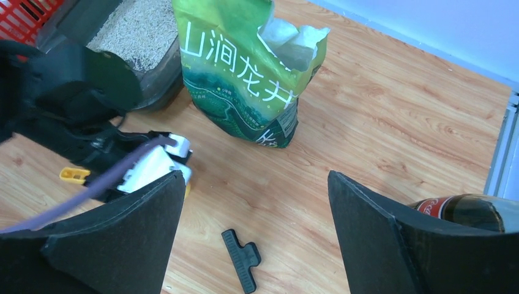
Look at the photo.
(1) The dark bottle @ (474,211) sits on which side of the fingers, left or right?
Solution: Right, that's it.
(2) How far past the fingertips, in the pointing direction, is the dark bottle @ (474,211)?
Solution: 3.2cm from the fingertips.
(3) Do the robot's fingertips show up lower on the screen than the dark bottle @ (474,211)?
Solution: No.
